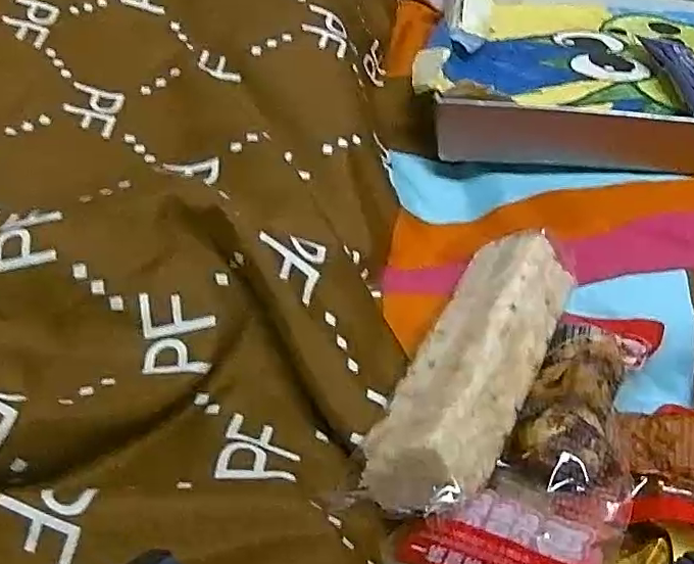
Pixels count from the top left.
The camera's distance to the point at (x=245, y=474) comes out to 22.9 cm.
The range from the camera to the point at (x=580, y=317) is 30.3 cm.
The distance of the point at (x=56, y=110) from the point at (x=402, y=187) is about 17.7 cm.
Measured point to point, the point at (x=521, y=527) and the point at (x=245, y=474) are 8.6 cm apart.
